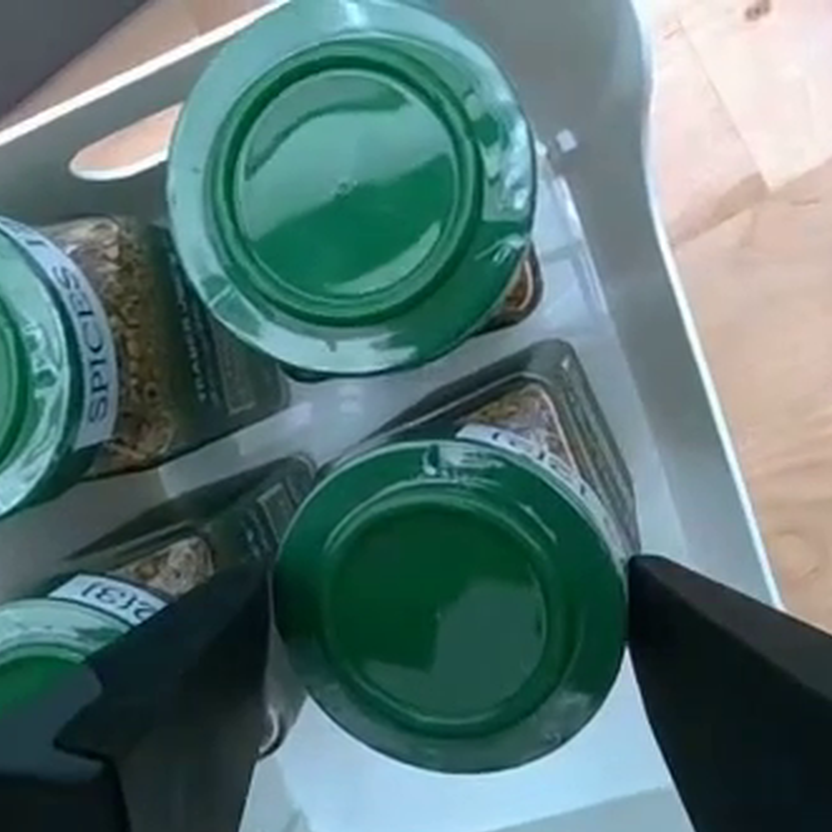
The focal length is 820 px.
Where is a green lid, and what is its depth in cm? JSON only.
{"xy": [350, 149], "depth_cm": 9.2}
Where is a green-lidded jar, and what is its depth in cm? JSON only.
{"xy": [11, 363], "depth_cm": 10.3}
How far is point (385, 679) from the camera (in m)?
0.10
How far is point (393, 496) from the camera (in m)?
0.10
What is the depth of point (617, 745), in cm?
21.5
